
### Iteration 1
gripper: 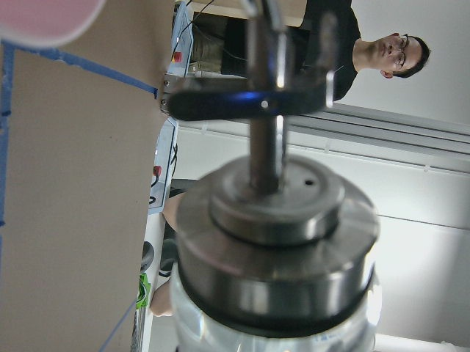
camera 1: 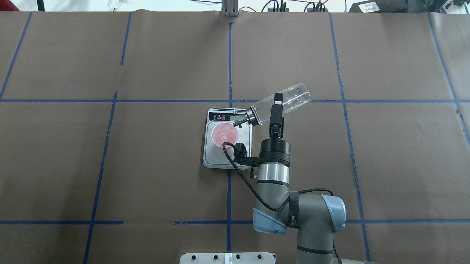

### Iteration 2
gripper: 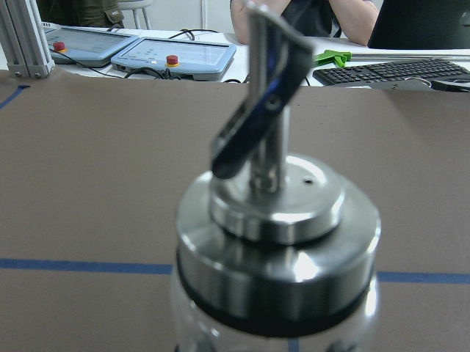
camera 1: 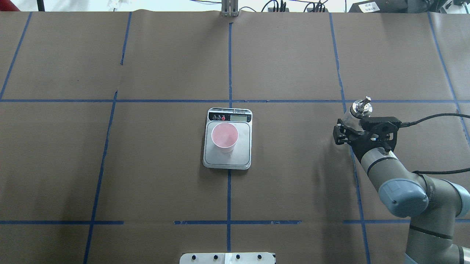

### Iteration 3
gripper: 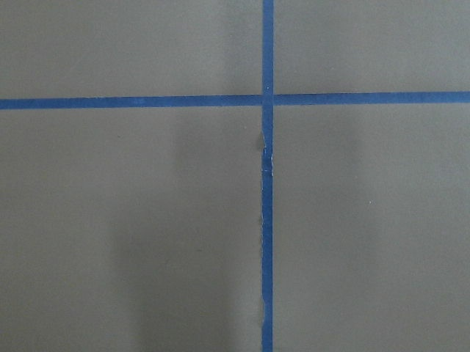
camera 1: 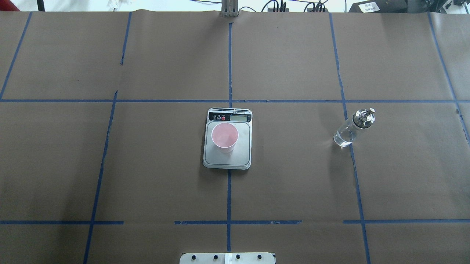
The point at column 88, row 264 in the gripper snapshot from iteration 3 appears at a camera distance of 32.0 centimeters.
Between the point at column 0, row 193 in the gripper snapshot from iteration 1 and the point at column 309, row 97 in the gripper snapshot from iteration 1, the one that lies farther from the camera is the point at column 0, row 193 in the gripper snapshot from iteration 1.
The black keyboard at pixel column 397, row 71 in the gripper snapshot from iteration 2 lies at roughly 90.0 centimeters from the camera.
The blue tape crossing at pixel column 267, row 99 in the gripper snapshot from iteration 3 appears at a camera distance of 31.3 centimeters.
